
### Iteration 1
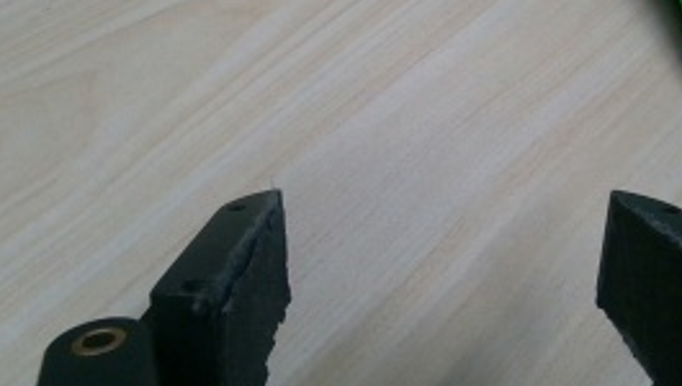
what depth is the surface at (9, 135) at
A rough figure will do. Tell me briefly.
The camera is 16cm from the surface at (9, 135).
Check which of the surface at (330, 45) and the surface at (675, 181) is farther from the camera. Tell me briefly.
I think the surface at (330, 45).

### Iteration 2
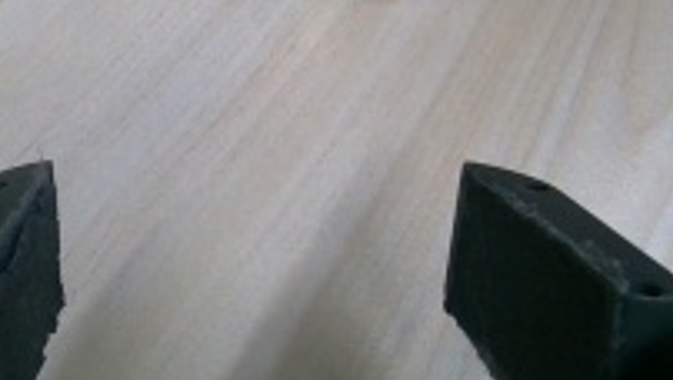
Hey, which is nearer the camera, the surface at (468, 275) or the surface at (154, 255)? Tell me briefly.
Pretty sure it's the surface at (468, 275).
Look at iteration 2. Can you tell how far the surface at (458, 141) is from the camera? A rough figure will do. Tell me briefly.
I'd estimate 15cm.
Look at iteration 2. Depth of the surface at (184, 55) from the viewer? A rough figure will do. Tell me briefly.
The camera is 14cm from the surface at (184, 55).
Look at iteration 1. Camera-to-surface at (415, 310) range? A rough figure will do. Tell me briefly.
13cm, roughly.
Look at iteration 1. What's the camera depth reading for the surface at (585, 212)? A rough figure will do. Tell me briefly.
Close to 14cm.
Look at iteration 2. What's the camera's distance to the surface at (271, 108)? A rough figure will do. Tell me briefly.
Its depth is about 14cm.
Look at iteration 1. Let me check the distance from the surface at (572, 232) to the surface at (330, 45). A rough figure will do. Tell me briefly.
Approximately 9cm.
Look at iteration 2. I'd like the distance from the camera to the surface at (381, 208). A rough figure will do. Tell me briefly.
Its depth is about 14cm.
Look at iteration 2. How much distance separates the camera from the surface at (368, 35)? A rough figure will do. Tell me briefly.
Maybe 15cm.
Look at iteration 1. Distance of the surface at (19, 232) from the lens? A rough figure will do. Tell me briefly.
About 15cm.
